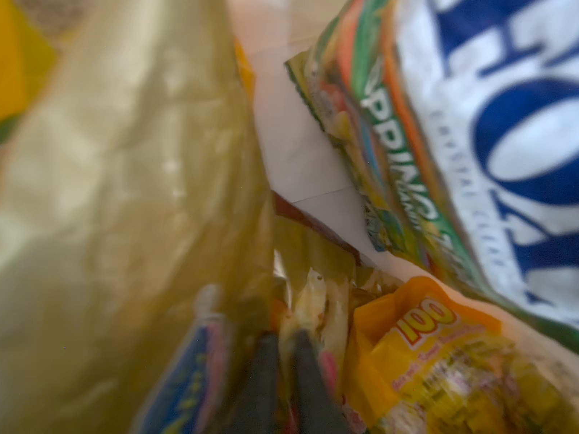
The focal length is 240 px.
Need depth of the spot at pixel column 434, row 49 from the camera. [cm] 4.2 cm
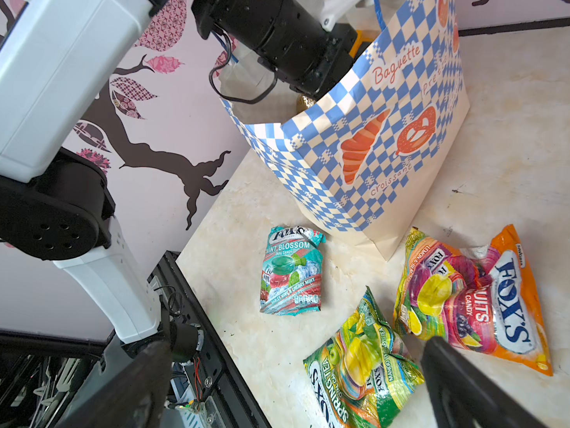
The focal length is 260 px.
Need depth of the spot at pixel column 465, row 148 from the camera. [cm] 38.3 cm
